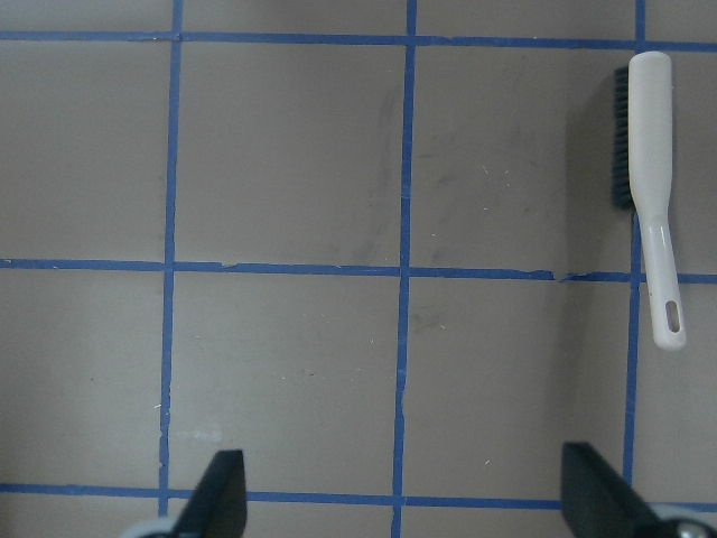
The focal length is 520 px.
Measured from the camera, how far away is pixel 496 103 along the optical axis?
0.529 m

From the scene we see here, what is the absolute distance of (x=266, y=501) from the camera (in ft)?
1.764

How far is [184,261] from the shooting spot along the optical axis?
53.6cm

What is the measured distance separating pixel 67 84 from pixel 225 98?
0.541ft

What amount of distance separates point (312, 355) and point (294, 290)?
69 millimetres

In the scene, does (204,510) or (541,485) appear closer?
(204,510)

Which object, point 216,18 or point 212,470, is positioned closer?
point 212,470

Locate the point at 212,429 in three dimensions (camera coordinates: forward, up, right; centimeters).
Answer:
(53.7, -16.4, -15.3)

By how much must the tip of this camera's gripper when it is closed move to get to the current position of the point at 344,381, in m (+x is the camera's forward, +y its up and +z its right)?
(0.374, -0.056, -0.028)

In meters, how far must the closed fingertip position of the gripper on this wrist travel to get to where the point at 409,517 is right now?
0.425

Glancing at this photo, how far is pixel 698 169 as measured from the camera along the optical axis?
0.526 meters

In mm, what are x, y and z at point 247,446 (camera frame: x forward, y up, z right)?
(537, -182, -117)

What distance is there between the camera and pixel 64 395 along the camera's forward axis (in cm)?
53.9

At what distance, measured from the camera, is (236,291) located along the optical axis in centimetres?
53.5

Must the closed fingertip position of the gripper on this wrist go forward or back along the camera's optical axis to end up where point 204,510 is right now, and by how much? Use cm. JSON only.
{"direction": "back", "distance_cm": 4.7}

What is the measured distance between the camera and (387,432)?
0.535 meters

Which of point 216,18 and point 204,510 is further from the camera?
point 216,18

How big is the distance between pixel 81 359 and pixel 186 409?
0.398 ft

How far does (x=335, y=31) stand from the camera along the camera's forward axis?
53.1cm

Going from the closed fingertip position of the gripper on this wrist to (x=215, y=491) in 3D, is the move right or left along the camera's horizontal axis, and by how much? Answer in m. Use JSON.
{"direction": "left", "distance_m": 0.046}

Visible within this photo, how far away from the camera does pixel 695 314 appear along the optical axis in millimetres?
529

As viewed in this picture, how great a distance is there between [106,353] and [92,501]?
15.6 cm

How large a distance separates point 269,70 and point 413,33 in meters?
0.152

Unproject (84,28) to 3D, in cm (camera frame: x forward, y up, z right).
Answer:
(53.4, 25.0, -28.4)

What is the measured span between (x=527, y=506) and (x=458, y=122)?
39.9 centimetres
